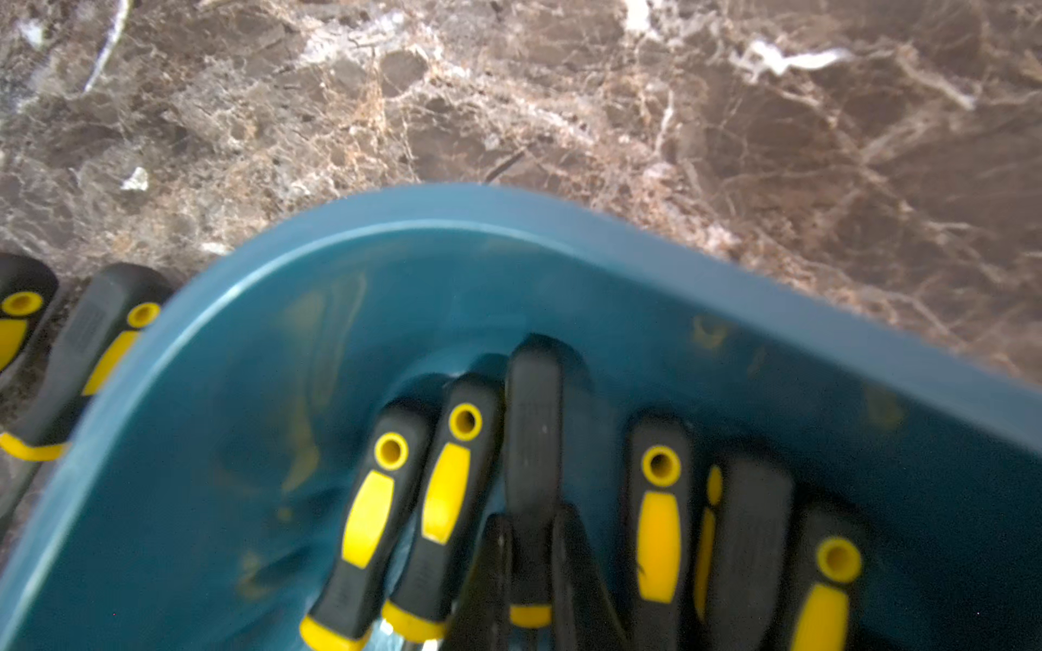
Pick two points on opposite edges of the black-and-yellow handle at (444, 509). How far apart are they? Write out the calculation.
Physical span ≈ 1.5 cm
Opposite edges: (418, 502), (478, 518)
Apparent span = sqrt((478 - 418)^2 + (518 - 502)^2) = 62 px
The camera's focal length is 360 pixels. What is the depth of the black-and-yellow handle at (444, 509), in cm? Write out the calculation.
Distance from the camera = focal length * physical span / apparent span = 360 * 1.5 / 62 = 8.7 cm
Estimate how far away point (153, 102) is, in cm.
13.4
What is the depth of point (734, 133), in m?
0.108
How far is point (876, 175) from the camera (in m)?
0.102
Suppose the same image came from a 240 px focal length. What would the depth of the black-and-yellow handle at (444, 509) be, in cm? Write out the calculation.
Distance from the camera = focal length * physical span / apparent span = 240 * 1.5 / 62 = 5.8 cm
